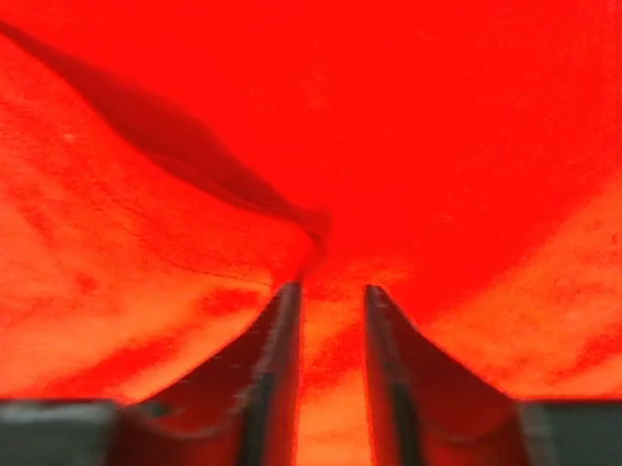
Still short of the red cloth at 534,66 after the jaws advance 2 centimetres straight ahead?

yep

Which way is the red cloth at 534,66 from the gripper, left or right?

right

